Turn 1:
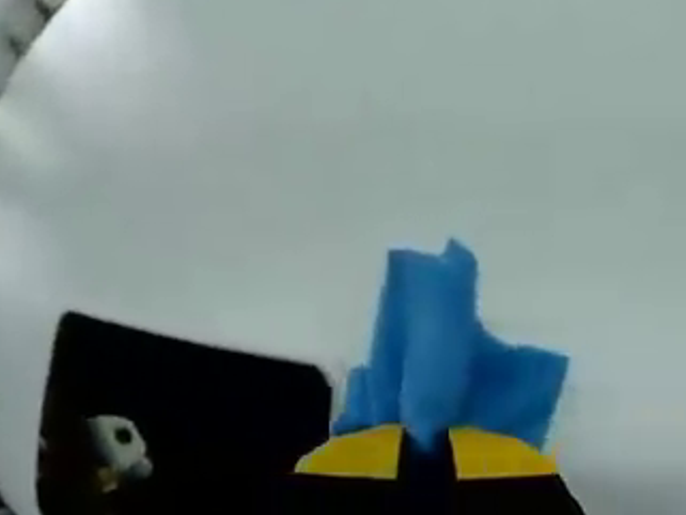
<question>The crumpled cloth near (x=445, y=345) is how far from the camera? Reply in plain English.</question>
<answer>From the lens, the crumpled cloth near (x=445, y=345) is about 115 mm away.</answer>
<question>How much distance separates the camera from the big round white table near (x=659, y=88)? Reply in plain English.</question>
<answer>The distance from the camera to the big round white table near (x=659, y=88) comes out to 181 mm.</answer>
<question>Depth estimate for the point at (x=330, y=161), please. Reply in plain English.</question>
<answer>The z-distance from the camera to the point at (x=330, y=161) is 241 mm.</answer>
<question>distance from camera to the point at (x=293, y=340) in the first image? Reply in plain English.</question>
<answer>From where the picture was taken, the point at (x=293, y=340) in the first image is about 210 mm away.</answer>
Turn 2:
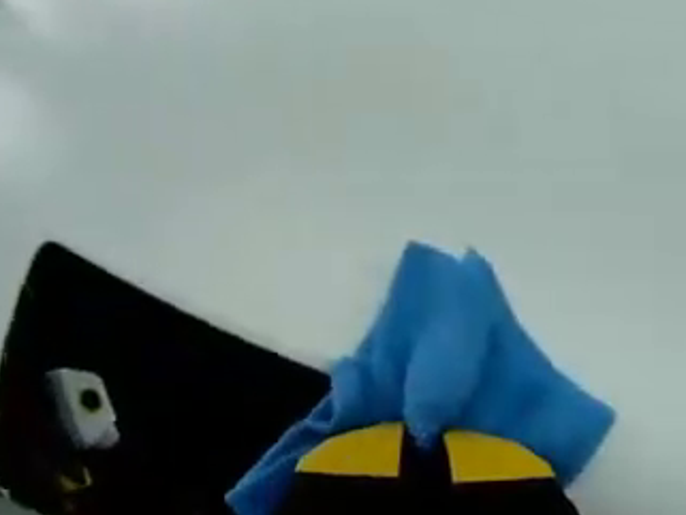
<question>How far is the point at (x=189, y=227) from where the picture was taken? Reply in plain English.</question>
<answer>Judging by eye, the point at (x=189, y=227) is 179 mm from the camera.</answer>
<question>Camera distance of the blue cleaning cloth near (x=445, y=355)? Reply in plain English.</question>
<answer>The camera sees the blue cleaning cloth near (x=445, y=355) at a depth of 111 mm.</answer>
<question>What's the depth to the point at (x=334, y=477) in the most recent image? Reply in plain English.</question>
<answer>Along the camera's viewing axis, the point at (x=334, y=477) in the most recent image is 86 mm out.</answer>
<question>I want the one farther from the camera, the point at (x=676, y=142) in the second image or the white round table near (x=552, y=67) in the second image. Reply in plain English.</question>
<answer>Seen from the camera, of the point at (x=676, y=142) in the second image and the white round table near (x=552, y=67) in the second image the further one is the white round table near (x=552, y=67) in the second image.</answer>
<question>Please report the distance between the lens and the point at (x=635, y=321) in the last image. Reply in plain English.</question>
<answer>The picture puts the point at (x=635, y=321) in the last image at a depth of 123 mm.</answer>
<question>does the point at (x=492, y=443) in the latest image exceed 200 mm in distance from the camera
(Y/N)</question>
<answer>N</answer>
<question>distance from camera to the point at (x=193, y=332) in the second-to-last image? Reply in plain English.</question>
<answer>The camera is separated from the point at (x=193, y=332) in the second-to-last image by 234 mm.</answer>
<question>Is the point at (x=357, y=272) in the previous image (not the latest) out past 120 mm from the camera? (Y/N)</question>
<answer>Y</answer>
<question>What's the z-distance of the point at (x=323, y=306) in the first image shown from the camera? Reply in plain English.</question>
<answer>Seen from the camera, the point at (x=323, y=306) in the first image shown lies at a depth of 211 mm.</answer>
